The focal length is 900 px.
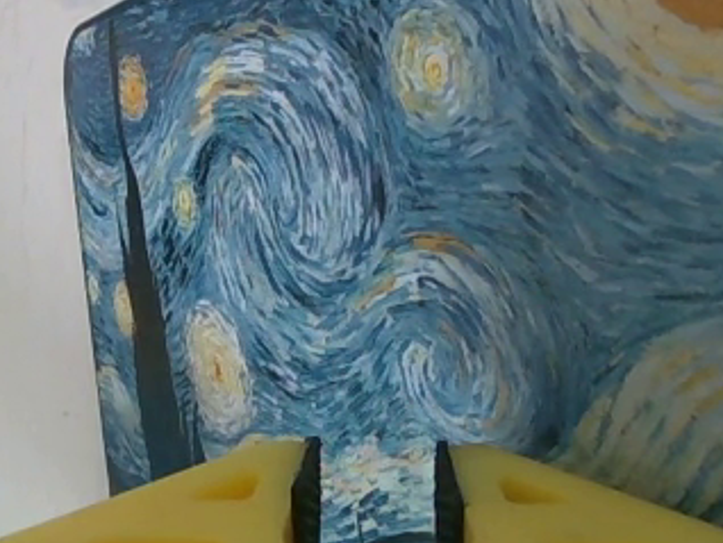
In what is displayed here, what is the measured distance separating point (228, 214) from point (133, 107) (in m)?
0.036

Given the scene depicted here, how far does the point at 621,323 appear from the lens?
0.087 metres

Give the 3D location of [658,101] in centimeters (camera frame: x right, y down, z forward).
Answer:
(2.7, -1.6, 8.0)

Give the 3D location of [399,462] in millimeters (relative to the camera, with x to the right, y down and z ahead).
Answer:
(5, 24, 118)

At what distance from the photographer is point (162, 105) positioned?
6.21 inches

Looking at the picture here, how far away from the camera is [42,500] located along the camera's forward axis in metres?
0.543

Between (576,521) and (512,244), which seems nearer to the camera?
(576,521)

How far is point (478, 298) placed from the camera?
105mm

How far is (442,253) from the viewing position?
0.109m

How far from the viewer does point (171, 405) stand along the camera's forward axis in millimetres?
172

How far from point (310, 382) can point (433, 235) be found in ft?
0.120

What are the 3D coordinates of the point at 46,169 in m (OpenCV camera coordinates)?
(-0.162, -0.053, 0.459)

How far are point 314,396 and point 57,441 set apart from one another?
0.407m

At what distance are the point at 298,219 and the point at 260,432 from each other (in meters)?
0.038

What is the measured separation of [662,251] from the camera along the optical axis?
0.082m

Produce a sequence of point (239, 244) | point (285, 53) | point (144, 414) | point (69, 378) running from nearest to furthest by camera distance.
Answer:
point (285, 53) → point (239, 244) → point (144, 414) → point (69, 378)

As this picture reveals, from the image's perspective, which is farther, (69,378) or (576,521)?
(69,378)

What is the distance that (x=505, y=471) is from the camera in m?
0.084

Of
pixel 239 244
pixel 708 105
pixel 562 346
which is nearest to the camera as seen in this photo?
pixel 708 105

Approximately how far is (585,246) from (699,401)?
1.8 centimetres

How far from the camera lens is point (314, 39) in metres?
0.119
